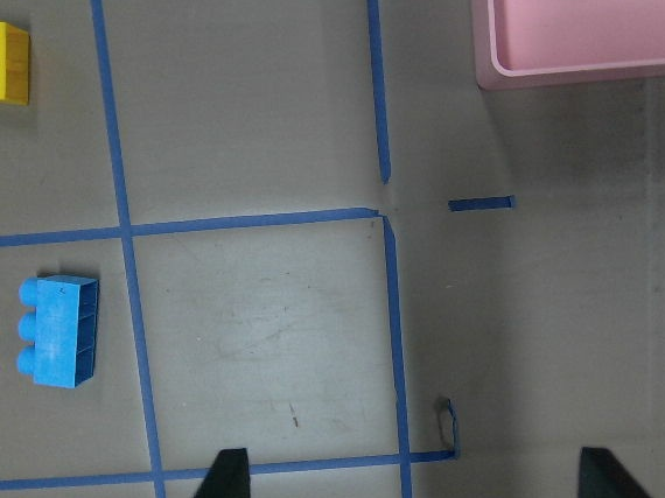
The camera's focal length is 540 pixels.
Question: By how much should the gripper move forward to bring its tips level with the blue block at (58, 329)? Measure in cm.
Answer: 31.0 cm

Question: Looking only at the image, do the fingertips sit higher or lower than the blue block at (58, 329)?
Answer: lower

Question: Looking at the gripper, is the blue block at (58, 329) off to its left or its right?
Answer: left

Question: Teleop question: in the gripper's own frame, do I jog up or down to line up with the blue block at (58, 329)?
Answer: down

